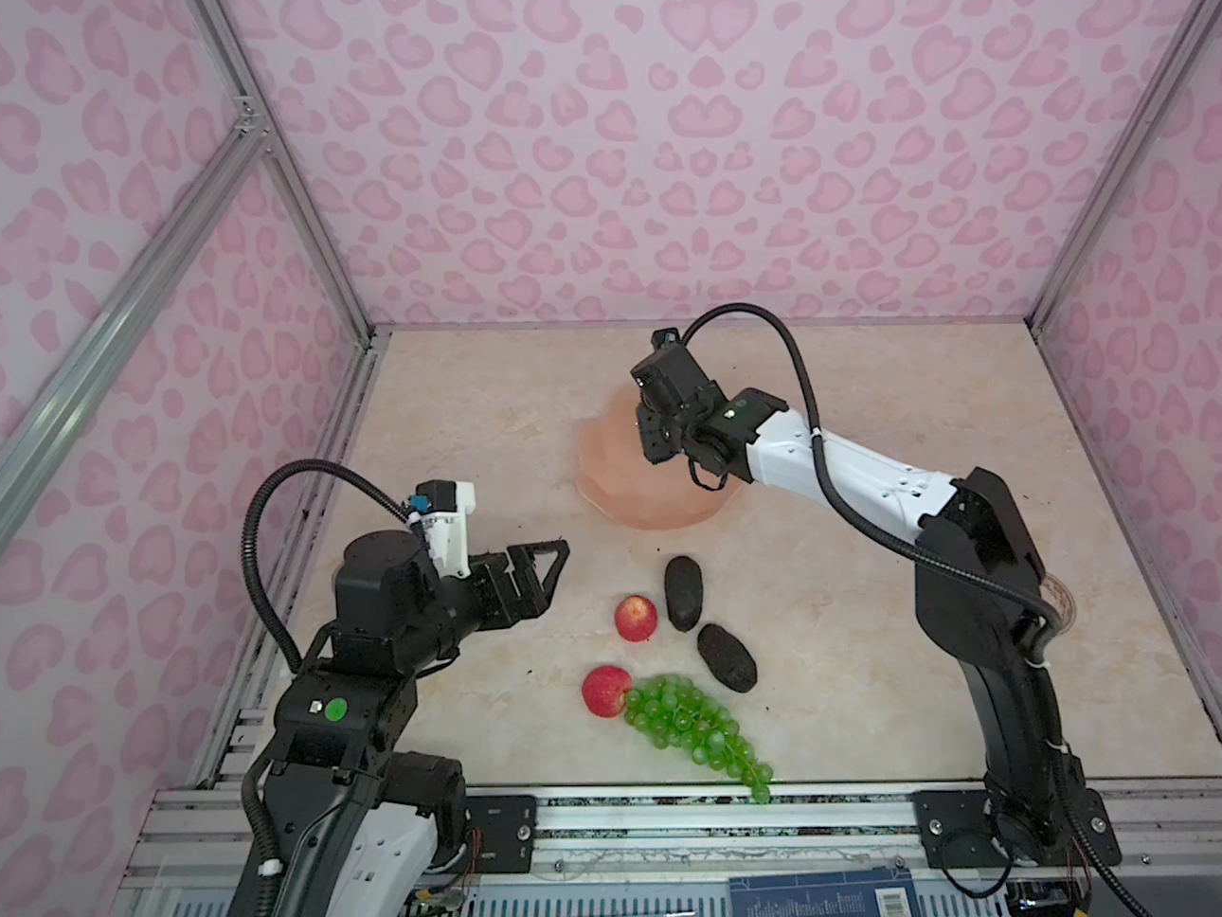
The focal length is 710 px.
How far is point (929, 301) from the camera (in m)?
1.237
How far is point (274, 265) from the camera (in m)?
1.025
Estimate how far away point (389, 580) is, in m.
0.540
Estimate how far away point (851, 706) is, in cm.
83.5
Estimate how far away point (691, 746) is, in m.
0.770
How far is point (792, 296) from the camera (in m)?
1.227
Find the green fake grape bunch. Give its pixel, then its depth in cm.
(666, 709), 79.4 cm
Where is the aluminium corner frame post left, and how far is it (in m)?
(332, 251), 1.132 m
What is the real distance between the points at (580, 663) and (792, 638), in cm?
26.6
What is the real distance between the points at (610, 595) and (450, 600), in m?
0.334
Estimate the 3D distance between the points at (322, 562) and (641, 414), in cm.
50.2
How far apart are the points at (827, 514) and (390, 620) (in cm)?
63.2
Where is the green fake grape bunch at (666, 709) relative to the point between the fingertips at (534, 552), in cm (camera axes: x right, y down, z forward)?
13.8, 18.7, 5.2
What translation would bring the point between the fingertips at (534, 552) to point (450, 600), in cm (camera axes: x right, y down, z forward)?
-5.3, 1.4, -11.8
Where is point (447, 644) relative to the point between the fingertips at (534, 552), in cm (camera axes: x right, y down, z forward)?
-5.1, 4.8, -13.1
